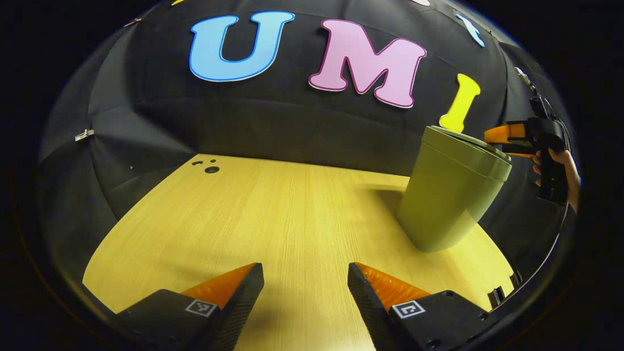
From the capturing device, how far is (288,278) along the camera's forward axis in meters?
0.26

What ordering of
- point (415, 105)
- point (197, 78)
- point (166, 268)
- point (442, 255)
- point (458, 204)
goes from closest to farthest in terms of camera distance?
point (166, 268) < point (458, 204) < point (442, 255) < point (197, 78) < point (415, 105)

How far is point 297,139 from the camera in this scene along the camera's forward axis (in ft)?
2.04

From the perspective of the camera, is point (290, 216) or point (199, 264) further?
point (290, 216)

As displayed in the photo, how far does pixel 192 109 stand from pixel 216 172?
0.921ft

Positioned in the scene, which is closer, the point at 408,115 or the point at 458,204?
the point at 458,204

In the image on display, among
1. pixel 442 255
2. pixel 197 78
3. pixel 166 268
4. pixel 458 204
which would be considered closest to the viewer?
pixel 166 268

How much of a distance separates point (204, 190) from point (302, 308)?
432 millimetres

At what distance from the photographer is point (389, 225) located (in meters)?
0.44

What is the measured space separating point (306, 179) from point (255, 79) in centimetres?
41.3

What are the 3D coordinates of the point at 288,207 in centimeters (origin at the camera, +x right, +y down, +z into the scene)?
(-6.1, 9.4, 45.8)

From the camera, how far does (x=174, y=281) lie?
18.7 cm

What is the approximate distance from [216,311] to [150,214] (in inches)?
17.08

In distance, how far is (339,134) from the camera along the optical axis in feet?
1.99

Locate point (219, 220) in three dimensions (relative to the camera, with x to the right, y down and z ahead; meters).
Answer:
(-0.211, 0.115, 0.364)

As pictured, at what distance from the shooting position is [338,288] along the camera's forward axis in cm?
25.5

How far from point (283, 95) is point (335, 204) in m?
0.41

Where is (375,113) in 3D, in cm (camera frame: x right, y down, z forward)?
(21.4, -23.6, 55.3)

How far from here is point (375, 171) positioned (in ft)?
2.33

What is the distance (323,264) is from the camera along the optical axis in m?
0.30

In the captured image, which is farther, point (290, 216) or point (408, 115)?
point (408, 115)

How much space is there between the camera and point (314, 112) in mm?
556

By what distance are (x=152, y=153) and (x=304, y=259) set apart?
723 millimetres
